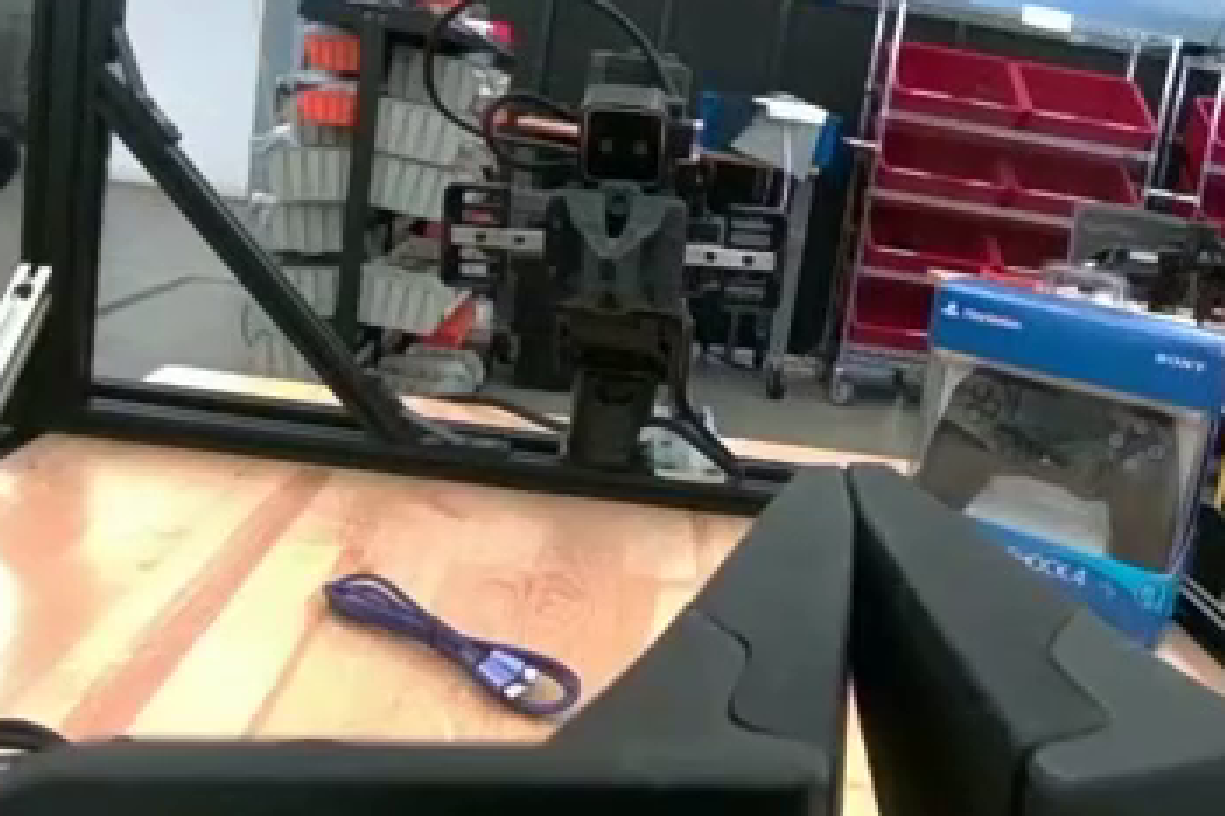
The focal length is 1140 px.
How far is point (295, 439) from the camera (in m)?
0.725
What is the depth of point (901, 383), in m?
4.390
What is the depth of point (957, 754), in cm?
7.0
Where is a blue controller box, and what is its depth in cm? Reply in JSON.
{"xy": [1079, 390], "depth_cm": 64.1}
